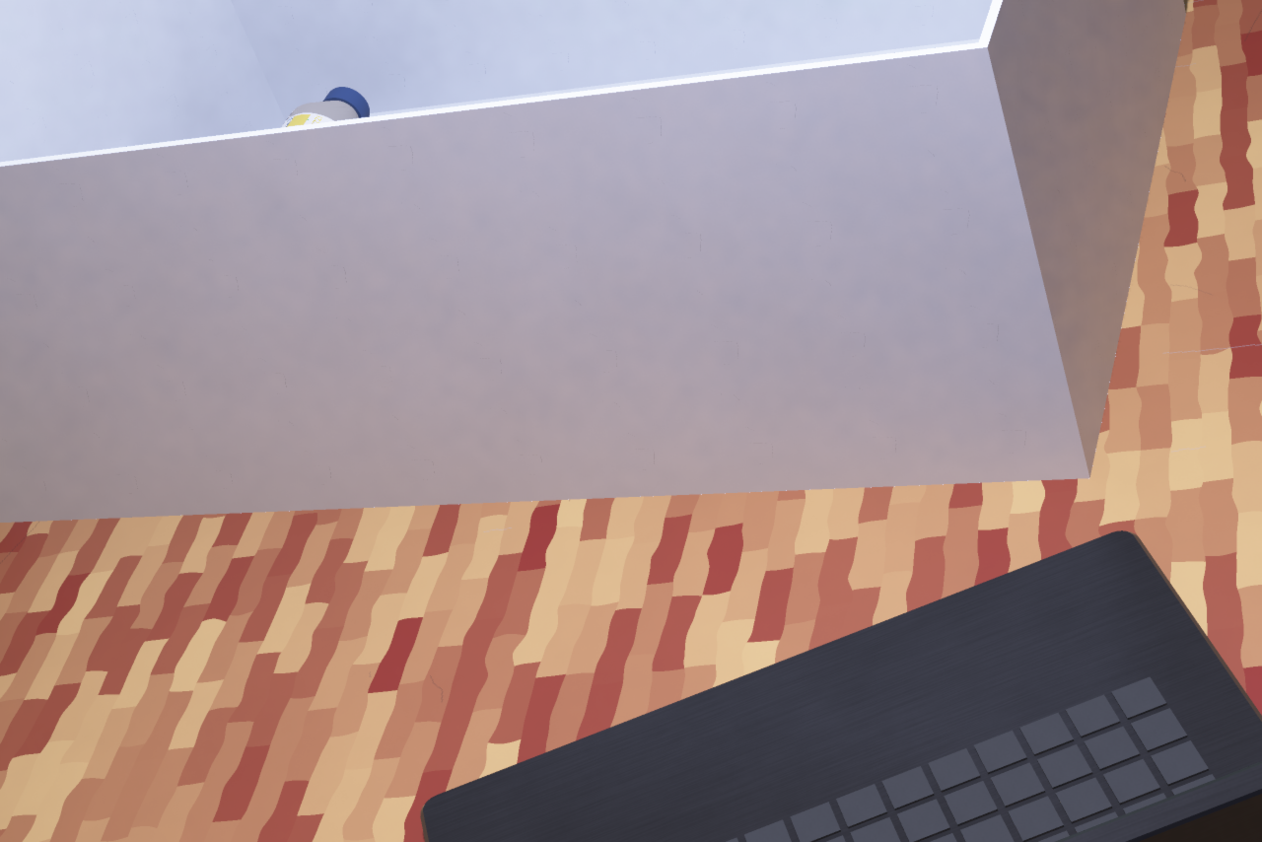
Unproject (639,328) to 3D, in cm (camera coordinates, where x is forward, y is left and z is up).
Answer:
(100.9, -0.4, 4.1)

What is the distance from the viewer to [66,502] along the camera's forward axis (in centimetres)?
120.5

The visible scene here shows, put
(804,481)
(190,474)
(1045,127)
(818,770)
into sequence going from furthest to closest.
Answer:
(190,474), (804,481), (1045,127), (818,770)

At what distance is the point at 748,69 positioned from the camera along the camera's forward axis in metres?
1.376

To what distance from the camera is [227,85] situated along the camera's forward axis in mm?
1450

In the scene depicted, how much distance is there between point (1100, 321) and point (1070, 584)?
15.6 centimetres

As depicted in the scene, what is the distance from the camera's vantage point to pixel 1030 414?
3.202 feet

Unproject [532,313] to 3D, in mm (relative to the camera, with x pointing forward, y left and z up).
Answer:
(1021, 44, 49)

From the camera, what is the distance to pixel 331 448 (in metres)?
1.117

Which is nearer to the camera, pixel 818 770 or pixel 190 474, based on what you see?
pixel 818 770

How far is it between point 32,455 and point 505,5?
0.422 metres

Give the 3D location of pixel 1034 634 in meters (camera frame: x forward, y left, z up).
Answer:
(0.907, -0.163, -0.086)

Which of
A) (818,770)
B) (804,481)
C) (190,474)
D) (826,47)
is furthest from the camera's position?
(826,47)

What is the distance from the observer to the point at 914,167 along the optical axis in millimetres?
910

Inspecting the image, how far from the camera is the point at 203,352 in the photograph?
1099mm

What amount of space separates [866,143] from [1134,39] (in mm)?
286

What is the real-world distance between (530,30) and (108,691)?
1.737 ft

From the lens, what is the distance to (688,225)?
3.158 ft

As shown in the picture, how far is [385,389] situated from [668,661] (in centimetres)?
20.6

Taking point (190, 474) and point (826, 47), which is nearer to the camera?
point (190, 474)

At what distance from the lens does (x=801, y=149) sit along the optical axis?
3.020 feet

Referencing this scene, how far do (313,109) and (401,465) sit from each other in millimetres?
363
